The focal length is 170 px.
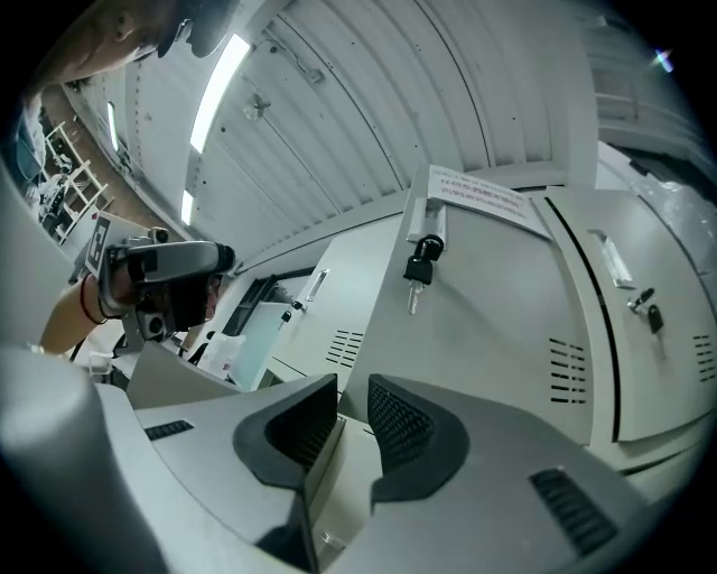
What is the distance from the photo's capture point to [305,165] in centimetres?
133.2

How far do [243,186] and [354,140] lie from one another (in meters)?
1.544

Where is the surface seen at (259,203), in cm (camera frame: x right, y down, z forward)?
(-123.7, -113.9, 188.6)

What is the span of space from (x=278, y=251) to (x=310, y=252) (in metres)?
0.777

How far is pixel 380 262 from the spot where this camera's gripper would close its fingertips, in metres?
0.276

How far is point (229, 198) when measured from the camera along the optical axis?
1.937 meters

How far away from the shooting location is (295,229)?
2.115 m

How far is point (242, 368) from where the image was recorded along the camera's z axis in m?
1.826

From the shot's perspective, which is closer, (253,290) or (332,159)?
(332,159)

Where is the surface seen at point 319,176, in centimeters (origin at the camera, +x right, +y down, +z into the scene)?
(-32.9, -107.8, 140.0)

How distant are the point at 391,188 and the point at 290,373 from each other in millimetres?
1512

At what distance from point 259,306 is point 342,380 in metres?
2.809

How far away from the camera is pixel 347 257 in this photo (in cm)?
44.0

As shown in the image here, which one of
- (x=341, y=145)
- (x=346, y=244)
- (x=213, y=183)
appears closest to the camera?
(x=346, y=244)

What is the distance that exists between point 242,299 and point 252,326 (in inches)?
55.02

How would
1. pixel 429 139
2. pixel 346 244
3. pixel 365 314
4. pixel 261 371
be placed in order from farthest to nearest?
1. pixel 429 139
2. pixel 346 244
3. pixel 261 371
4. pixel 365 314

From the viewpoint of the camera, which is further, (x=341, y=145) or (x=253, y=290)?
(x=253, y=290)

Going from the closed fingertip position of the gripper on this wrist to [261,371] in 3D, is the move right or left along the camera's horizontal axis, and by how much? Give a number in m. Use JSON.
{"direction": "left", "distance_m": 0.217}

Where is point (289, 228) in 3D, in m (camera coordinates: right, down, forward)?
(-0.878, -0.849, 2.121)

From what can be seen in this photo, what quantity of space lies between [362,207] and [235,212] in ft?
6.667

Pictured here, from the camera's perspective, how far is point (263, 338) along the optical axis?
1.921 meters

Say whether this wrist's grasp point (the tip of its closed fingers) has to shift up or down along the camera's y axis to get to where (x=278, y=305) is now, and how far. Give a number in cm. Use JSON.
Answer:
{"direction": "down", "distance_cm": 14.1}

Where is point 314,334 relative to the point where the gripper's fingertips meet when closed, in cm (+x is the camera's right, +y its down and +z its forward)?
(-7.5, 3.4, 22.5)

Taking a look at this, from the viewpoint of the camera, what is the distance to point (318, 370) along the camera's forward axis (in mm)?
270

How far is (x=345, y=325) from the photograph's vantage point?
0.299 metres

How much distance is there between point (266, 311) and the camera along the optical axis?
2.330m
